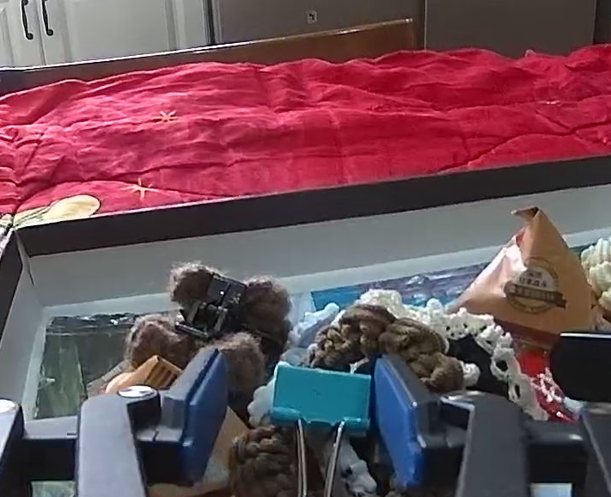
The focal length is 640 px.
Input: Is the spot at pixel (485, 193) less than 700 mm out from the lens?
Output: Yes.
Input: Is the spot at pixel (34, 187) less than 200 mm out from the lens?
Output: No.
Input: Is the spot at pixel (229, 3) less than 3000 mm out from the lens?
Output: Yes.
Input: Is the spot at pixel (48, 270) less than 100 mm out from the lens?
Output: No.
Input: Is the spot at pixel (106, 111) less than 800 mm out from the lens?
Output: Yes.
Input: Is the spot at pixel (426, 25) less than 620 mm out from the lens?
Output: No.
